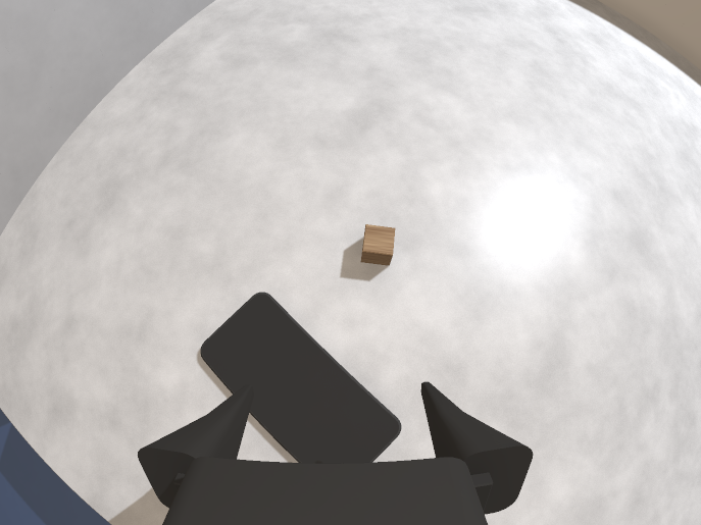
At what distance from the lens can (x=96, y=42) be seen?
15.30 inches

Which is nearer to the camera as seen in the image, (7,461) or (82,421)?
(82,421)

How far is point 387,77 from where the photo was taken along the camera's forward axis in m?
0.370

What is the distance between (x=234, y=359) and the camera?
251mm

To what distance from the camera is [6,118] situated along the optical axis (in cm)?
31.0

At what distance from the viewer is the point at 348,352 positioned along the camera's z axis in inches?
10.39

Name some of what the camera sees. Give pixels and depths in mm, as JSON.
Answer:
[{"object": "block", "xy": [378, 245], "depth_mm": 271}, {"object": "phone", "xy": [298, 386], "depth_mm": 246}]

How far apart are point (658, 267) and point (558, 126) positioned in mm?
195

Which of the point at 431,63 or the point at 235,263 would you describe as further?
the point at 431,63

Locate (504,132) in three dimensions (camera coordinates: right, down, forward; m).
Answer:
(0.162, -0.138, 0.348)

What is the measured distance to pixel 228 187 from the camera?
313 millimetres

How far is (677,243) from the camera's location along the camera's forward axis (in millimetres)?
309

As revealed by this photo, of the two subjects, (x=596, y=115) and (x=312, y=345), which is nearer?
(x=312, y=345)

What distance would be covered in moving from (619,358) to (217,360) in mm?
341

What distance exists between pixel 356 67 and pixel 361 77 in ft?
0.064

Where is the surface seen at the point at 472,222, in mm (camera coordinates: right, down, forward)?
(106, -35, 306)

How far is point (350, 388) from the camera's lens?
246 mm

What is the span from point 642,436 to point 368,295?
0.953 ft
